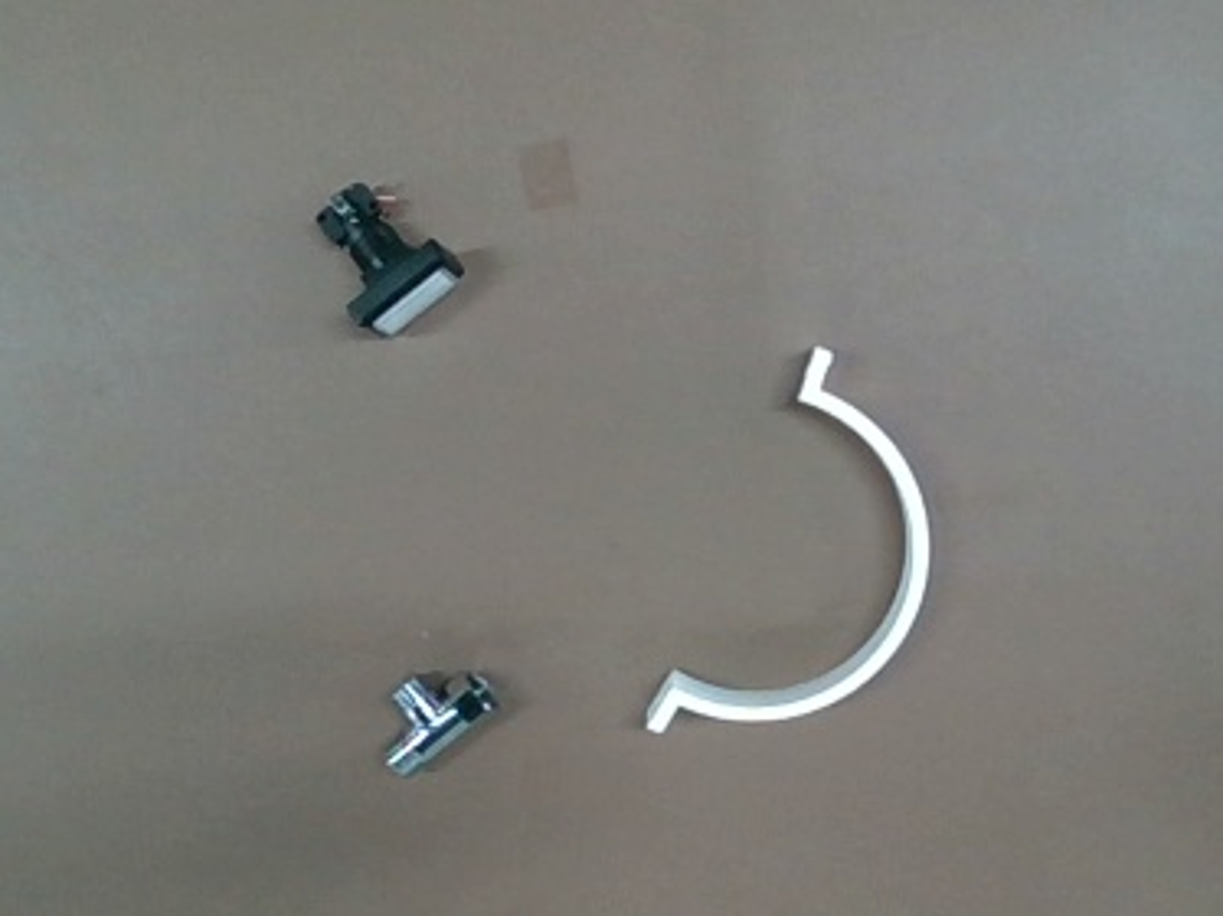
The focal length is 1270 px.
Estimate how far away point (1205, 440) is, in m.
0.591
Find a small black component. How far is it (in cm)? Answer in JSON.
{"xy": [407, 276], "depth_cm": 56.2}
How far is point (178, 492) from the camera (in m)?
0.599
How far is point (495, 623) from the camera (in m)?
0.605
